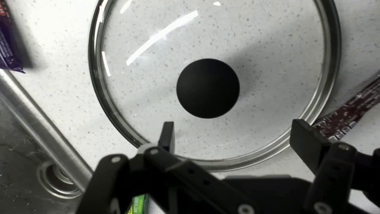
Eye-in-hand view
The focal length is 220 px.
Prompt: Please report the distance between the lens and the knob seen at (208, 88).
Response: 0.196 m

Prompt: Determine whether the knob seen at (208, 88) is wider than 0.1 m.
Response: no

